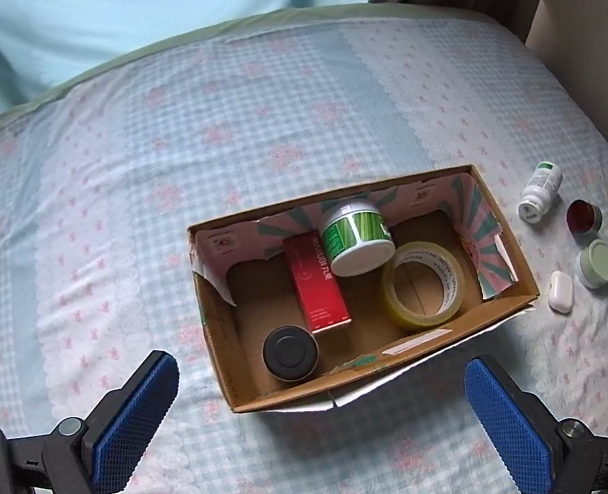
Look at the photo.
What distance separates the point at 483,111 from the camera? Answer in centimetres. Approx. 50.6 cm.
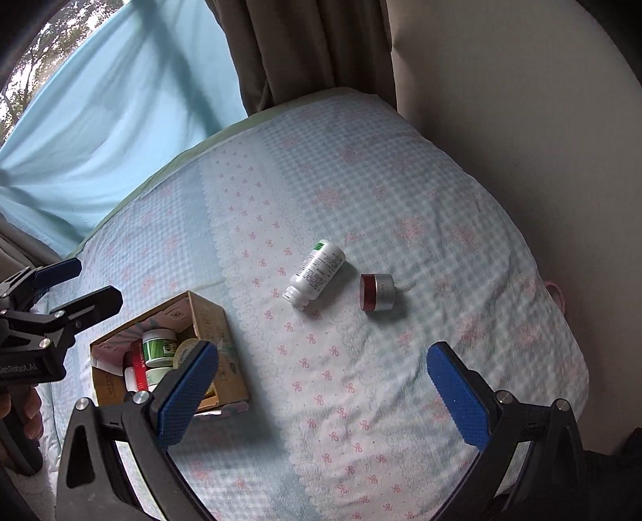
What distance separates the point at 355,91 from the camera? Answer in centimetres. Approx. 58.5 cm.
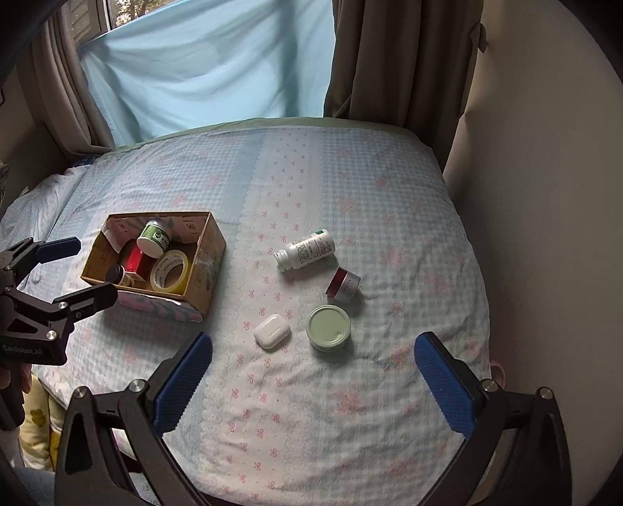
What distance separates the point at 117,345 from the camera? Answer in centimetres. Approx. 36.0 cm.
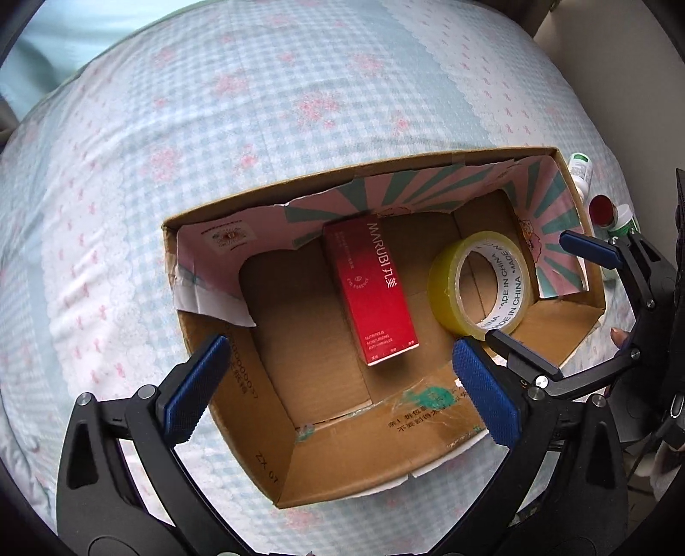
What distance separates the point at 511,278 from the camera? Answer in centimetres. Approx. 21.8 cm.
